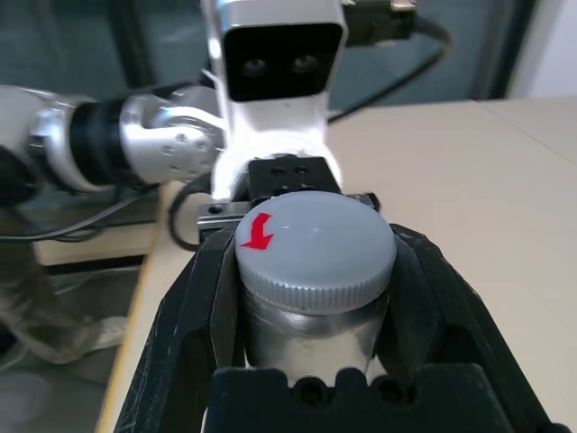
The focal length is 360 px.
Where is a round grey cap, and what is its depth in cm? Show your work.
Location: (317, 252)
Edges: (236, 252), (395, 252)
Span in pixels = 395 − 236 = 159 px
True span ≈ 4.8 cm
Depth = focal length × true span ÷ span in pixels = 360 × 4.8 ÷ 159 = 10.9 cm
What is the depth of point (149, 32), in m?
1.084
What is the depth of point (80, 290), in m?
1.154
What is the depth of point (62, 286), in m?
1.166
